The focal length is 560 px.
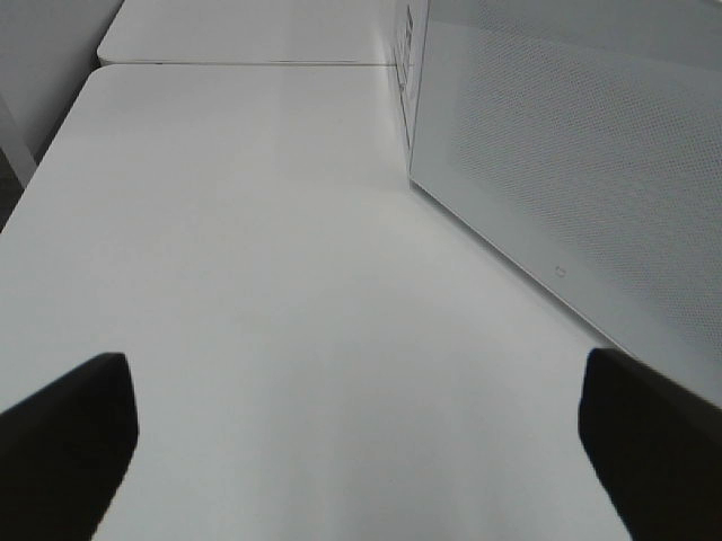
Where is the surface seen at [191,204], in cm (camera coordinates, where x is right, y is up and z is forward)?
(-15.6, 3.9, 51.9)

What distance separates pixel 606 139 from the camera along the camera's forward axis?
340 millimetres

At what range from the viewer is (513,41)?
36.7 cm

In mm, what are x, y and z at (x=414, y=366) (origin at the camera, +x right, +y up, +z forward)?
(40, -86, 397)

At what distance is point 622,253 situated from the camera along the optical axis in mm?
365

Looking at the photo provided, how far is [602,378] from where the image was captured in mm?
112

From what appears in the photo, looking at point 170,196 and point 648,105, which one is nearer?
point 648,105

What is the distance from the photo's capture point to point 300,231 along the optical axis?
49.3cm

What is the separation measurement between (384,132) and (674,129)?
0.329 m

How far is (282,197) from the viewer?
1.719 ft

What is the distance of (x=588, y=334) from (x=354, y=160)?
0.895ft

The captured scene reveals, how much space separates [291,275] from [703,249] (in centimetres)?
28.7

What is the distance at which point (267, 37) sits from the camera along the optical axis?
2.428ft

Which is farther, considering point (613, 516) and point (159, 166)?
point (159, 166)

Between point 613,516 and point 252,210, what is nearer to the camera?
point 613,516

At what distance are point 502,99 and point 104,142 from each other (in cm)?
41.5

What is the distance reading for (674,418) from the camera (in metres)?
0.091
